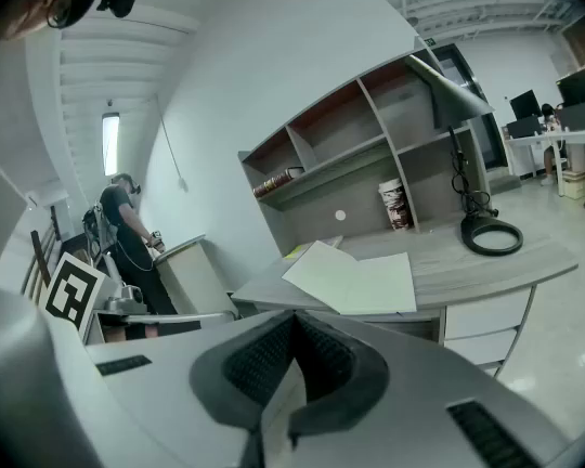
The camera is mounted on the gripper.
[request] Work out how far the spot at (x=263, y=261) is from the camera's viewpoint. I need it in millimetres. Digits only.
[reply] 1176
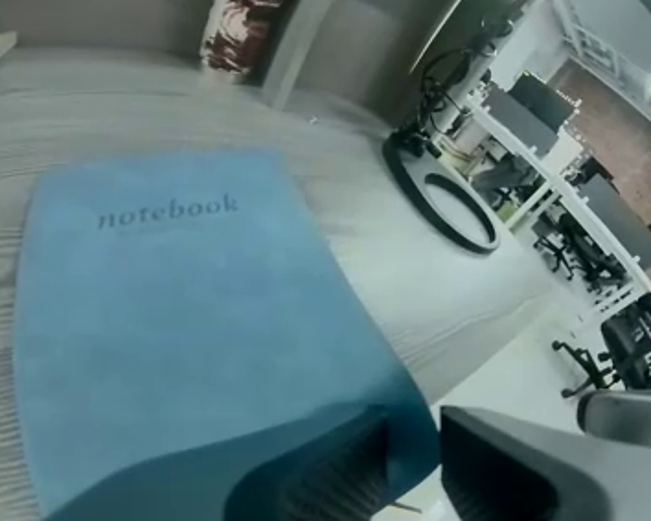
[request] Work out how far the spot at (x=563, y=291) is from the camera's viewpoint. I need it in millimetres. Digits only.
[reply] 2106
